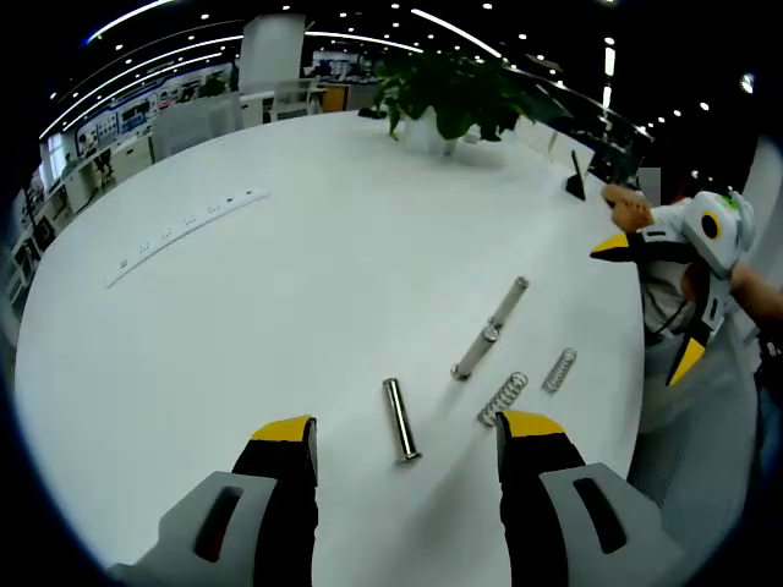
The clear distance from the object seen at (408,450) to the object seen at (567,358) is 12.4 centimetres.
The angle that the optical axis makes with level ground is 48 degrees.
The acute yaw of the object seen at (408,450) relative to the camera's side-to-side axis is 76 degrees.
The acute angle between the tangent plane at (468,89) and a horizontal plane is 85 degrees.
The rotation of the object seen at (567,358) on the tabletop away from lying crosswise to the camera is 40 degrees.
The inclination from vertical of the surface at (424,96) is 14 degrees.
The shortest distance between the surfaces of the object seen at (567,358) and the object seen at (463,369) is 7.4 centimetres.
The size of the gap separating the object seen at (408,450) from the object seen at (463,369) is 4.4 centimetres.
